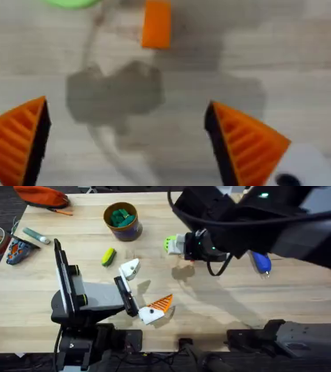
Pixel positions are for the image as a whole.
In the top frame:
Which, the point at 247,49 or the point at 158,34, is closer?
the point at 158,34

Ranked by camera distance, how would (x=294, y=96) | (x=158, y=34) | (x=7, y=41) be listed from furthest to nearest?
1. (x=294, y=96)
2. (x=7, y=41)
3. (x=158, y=34)

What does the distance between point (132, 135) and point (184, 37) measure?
4.30 inches

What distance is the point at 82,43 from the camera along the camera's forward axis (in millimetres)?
309

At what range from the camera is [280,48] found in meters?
0.319

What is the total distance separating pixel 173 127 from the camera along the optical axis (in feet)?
1.073

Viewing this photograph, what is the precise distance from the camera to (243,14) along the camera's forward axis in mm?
313

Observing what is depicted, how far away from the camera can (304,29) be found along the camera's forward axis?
1.042ft

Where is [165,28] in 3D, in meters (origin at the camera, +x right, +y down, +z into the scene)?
(0.000, -0.046, 0.232)

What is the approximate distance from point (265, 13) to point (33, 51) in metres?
0.225

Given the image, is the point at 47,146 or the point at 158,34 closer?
the point at 158,34

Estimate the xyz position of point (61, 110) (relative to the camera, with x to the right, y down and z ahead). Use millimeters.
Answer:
(-105, 18, 318)

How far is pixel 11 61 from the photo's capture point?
307 mm

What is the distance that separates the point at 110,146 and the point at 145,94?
0.213 ft

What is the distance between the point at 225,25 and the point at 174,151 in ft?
0.433

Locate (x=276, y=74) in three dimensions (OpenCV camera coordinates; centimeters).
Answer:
(10.4, -1.8, 32.3)

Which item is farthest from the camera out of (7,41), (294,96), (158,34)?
(294,96)

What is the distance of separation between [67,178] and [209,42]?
0.655 feet

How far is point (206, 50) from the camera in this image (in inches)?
12.44

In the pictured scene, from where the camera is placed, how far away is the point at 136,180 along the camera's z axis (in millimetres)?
335

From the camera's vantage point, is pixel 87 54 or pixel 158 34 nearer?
pixel 158 34

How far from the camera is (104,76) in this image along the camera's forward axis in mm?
315

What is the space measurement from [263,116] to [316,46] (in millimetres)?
80
